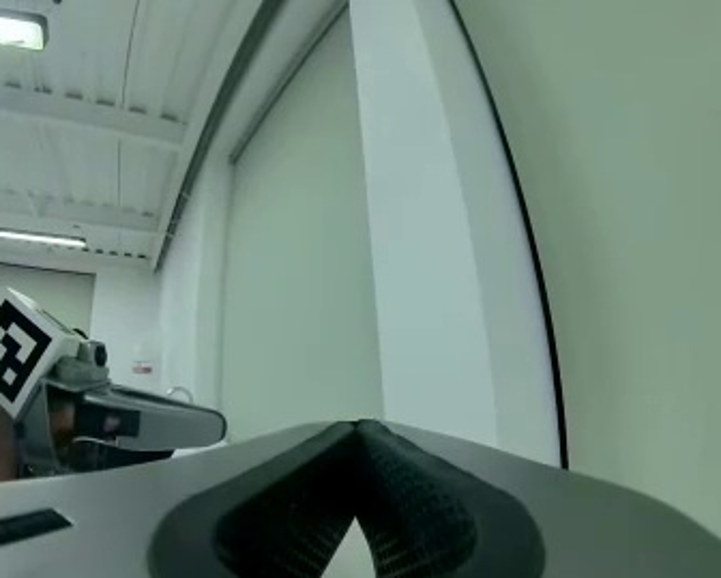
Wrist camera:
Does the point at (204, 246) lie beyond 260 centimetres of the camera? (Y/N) N
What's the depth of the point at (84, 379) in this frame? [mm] 204
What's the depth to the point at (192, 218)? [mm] 2344
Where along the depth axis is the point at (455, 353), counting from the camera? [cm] 45.9
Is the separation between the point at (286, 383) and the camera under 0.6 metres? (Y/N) N
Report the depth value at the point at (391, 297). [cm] 57.4
